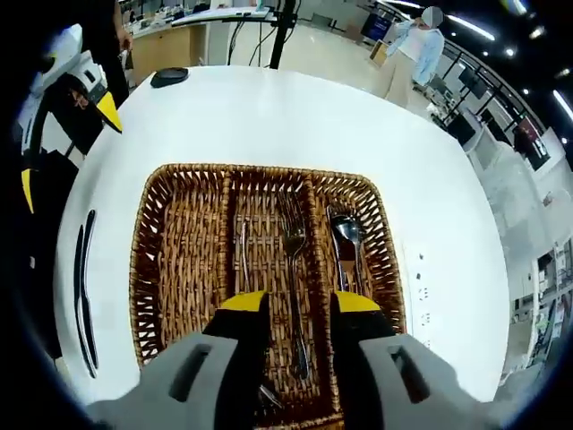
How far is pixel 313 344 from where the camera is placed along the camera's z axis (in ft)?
0.515

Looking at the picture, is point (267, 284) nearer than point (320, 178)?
Yes

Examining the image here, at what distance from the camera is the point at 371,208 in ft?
0.711

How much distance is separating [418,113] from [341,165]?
3444 mm

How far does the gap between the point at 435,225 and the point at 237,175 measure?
35.3 centimetres

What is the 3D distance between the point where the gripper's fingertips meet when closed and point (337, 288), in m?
0.076

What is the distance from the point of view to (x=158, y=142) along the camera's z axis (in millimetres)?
224

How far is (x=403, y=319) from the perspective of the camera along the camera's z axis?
0.146m

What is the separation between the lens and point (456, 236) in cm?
30.3

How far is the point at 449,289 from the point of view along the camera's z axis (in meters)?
0.240

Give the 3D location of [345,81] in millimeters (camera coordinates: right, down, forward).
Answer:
(690, -1835, 2206)

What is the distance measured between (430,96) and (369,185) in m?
5.456

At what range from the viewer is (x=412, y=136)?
16.20 inches

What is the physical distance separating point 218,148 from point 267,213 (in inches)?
5.03

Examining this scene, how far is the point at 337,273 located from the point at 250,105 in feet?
1.027

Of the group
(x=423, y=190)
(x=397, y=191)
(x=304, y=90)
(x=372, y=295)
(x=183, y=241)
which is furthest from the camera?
(x=304, y=90)

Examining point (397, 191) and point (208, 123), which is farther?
point (397, 191)

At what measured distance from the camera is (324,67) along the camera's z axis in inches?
90.23

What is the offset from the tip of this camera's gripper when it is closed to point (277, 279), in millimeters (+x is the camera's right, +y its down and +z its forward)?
(-32, 16, 54)

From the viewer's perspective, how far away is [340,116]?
1.153 ft

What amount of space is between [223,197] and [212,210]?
4.6cm

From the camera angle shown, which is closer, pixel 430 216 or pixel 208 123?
pixel 208 123

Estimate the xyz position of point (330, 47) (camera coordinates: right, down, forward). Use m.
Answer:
(0.746, -3.559, 3.004)

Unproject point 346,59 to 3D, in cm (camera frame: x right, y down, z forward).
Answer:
(101.0, -302.5, 285.2)

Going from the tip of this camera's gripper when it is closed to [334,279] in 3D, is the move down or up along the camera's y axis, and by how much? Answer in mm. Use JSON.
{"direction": "down", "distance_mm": 21}

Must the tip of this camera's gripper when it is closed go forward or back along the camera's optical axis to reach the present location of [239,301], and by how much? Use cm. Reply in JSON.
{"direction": "back", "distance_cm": 3.6}

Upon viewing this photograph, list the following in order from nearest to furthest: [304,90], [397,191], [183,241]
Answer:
[183,241], [397,191], [304,90]
